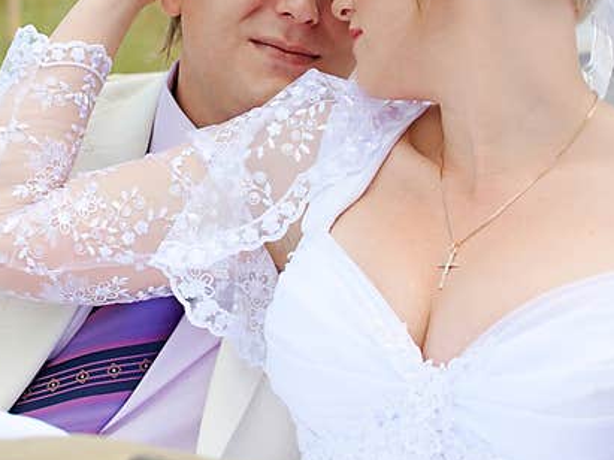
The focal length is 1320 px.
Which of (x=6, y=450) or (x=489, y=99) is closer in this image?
(x=6, y=450)

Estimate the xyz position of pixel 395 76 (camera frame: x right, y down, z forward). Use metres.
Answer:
(0.12, -0.21, 1.83)

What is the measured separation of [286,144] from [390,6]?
11.0 inches

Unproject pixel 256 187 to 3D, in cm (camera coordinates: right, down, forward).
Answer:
(-7, -6, 193)

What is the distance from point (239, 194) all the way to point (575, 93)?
489 millimetres

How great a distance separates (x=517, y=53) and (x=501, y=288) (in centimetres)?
32

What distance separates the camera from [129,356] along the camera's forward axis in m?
2.10

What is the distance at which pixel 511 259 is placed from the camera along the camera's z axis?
1737 millimetres

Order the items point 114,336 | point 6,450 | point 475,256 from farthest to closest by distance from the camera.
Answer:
1. point 114,336
2. point 475,256
3. point 6,450

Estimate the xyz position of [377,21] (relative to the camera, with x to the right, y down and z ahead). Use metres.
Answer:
(0.10, -0.28, 1.80)

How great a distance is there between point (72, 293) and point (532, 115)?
0.71m

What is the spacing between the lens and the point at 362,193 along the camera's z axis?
6.20 ft

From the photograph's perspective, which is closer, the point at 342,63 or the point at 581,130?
the point at 581,130

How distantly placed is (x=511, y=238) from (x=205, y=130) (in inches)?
20.1

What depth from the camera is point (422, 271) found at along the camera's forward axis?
5.89ft

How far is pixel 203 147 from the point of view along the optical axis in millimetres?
1955

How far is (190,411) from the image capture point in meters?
2.05

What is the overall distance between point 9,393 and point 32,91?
48 centimetres

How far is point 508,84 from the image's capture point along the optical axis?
180 cm

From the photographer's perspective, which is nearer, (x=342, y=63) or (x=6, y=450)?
(x=6, y=450)

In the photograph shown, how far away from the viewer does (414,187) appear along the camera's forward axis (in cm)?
190

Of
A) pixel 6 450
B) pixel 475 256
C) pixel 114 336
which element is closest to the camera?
pixel 6 450

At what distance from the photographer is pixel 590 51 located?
2.17 m
